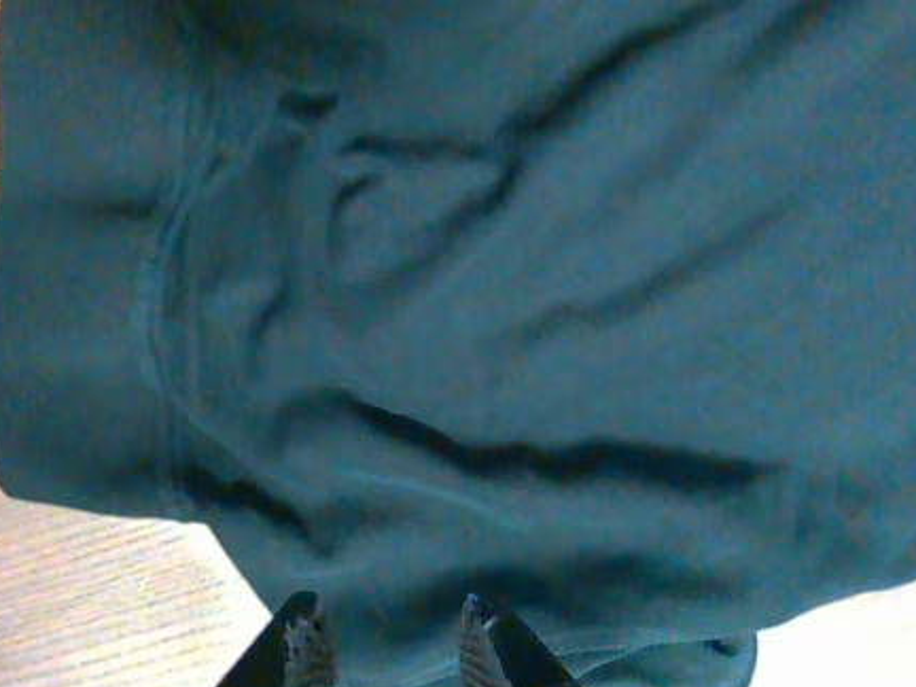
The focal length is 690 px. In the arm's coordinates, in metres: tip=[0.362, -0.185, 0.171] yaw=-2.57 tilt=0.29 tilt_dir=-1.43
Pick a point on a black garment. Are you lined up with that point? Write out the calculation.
Black garment: pixel (531, 300)
Going straight down, the gripper lands at: (337, 382)
Error right in the picture ≈ 0.075 m
Error up in the picture ≈ 0.032 m
Picture right, in the arm's axes = (cos(yaw), sin(yaw)) = (cos(-2.57), sin(-2.57)) = (-0.841, -0.541)
Picture up, in the arm's axes = (-sin(yaw), cos(yaw)) = (0.541, -0.841)
Move = error right × picture right + error up × picture up = 0.075 × (-0.841, -0.541) + 0.032 × (0.541, -0.841) = (-0.046, -0.067) m
Target = tip + move = (0.362, -0.185) + (-0.046, -0.067) = (0.316, -0.252) m
Distance to move = √((-0.046)² + (-0.067)²) = 0.081 m
Lined up (within 0.02 m)? 0.081 ≥ 0.02, so no
